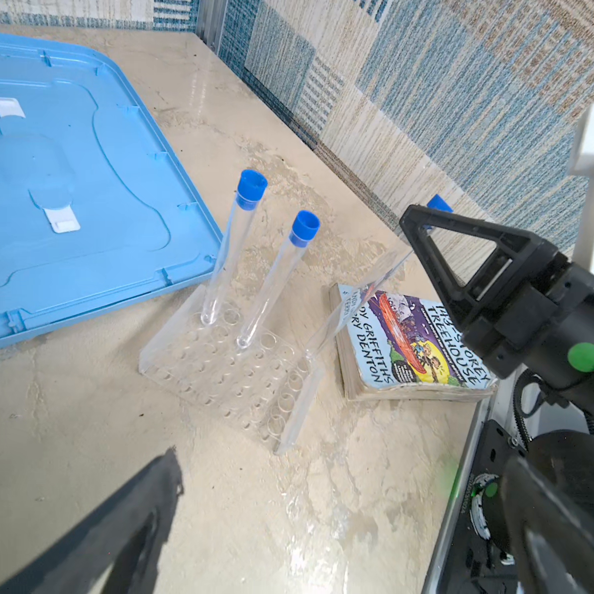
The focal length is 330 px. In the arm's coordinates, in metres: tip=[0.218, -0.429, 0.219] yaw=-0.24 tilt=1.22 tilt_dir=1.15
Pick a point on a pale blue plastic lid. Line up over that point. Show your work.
Pale blue plastic lid: at (48, 217)
Where the gripper would land: (207, 550)
Offset right in the picture ≈ -0.189 m
Offset up in the picture ≈ 0.213 m
Picture right, in the arm's axes = (cos(yaw), sin(yaw)) = (cos(-0.24), sin(-0.24)) = (0.971, -0.238)
Picture up, in the arm's axes = (-sin(yaw), cos(yaw)) = (0.238, 0.971)
Move = offset right × picture right + offset up × picture up = -0.189 × (0.971, -0.238) + 0.213 × (0.238, 0.971) = (-0.133, 0.252) m
Target = tip + move = (0.218, -0.429) + (-0.133, 0.252) = (0.085, -0.177) m
Length of the move = √((-0.133)² + 0.252²) = 0.285 m
Already lined up (within 0.02 m)? 0.285 ≥ 0.02, so no
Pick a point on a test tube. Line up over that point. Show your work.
Test tube: at (252, 184)
Where the gripper would land: (207, 550)
Offset right in the picture ≈ -0.041 m (measured parallel to the ground, though from here the point appears right of the landing spot)
Offset up in the picture ≈ 0.158 m
Picture right, in the arm's axes = (cos(yaw), sin(yaw)) = (cos(-0.24), sin(-0.24)) = (0.971, -0.238)
Picture up, in the arm's axes = (-sin(yaw), cos(yaw)) = (0.238, 0.971)
Move = offset right × picture right + offset up × picture up = -0.041 × (0.971, -0.238) + 0.158 × (0.238, 0.971) = (-0.002, 0.163) m
Target = tip + move = (0.218, -0.429) + (-0.002, 0.163) = (0.216, -0.266) m
Length of the move = √((-0.002)² + 0.163²) = 0.163 m
Already lined up (within 0.02 m)? 0.163 ≥ 0.02, so no
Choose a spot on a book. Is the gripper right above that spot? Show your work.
Book: at (404, 353)
Where the gripper would land: (207, 550)
Offset right in the picture ≈ 0.169 m
Offset up in the picture ≈ 0.169 m
Picture right, in the arm's axes = (cos(yaw), sin(yaw)) = (cos(-0.24), sin(-0.24)) = (0.971, -0.238)
Picture up, in the arm's axes = (-sin(yaw), cos(yaw)) = (0.238, 0.971)
Move = offset right × picture right + offset up × picture up = 0.169 × (0.971, -0.238) + 0.169 × (0.238, 0.971) = (0.204, 0.124) m
Target = tip + move = (0.218, -0.429) + (0.204, 0.124) = (0.422, -0.305) m
Length of the move = √(0.204² + 0.124²) = 0.239 m
Lined up (within 0.02 m)? 0.239 ≥ 0.02, so no
